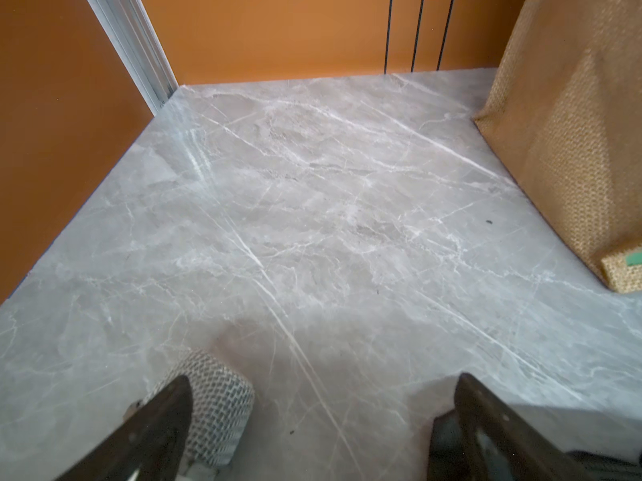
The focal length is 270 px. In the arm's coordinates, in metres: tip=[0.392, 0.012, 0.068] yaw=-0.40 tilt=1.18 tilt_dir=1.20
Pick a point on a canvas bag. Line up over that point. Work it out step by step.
Canvas bag: at (596, 121)
Going straight down, the gripper lands at: (333, 416)
Error right in the picture ≈ 0.163 m
Error up in the picture ≈ 0.129 m
Picture right, in the arm's axes = (cos(yaw), sin(yaw)) = (cos(-0.40), sin(-0.40)) = (0.921, -0.389)
Picture up, in the arm's axes = (-sin(yaw), cos(yaw)) = (0.389, 0.921)
Move = error right × picture right + error up × picture up = 0.163 × (0.921, -0.389) + 0.129 × (0.389, 0.921) = (0.200, 0.055) m
Goal = tip + move = (0.392, 0.012) + (0.200, 0.055) = (0.592, 0.067) m
Length of the move = √(0.200² + 0.055²) = 0.207 m
Lined up to begin with (within 0.02 m)? 0.207 ≥ 0.02, so no
